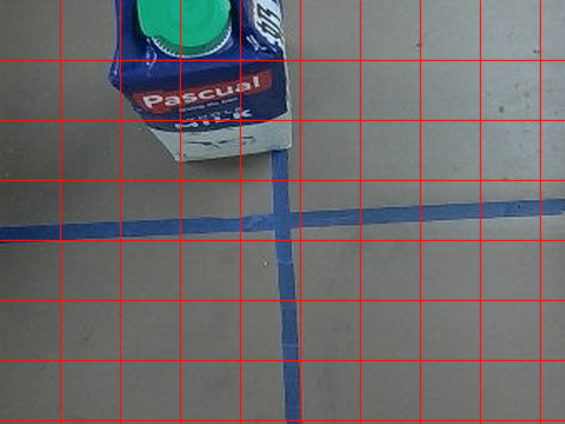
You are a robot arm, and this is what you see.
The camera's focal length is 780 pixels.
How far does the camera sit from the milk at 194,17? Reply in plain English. Measured from the camera, the milk at 194,17 is 30 centimeters away.
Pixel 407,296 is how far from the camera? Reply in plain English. The distance between the camera and pixel 407,296 comes out to 48 centimeters.
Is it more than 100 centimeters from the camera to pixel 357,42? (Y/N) N
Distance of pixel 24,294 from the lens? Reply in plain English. Measured from the camera, pixel 24,294 is 48 centimeters away.
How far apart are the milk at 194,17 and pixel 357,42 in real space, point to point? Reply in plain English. The real-world distance between the milk at 194,17 and pixel 357,42 is approximately 22 centimeters.
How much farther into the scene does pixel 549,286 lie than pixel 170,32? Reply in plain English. Along the viewing axis, pixel 549,286 lies beyond pixel 170,32 by 18 centimeters.
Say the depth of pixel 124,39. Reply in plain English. The camera is separated from pixel 124,39 by 31 centimeters.
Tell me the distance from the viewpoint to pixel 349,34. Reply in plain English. Pixel 349,34 sits 50 centimeters from the camera.
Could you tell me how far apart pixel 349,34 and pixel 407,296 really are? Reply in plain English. From pixel 349,34 to pixel 407,296 it is 17 centimeters.
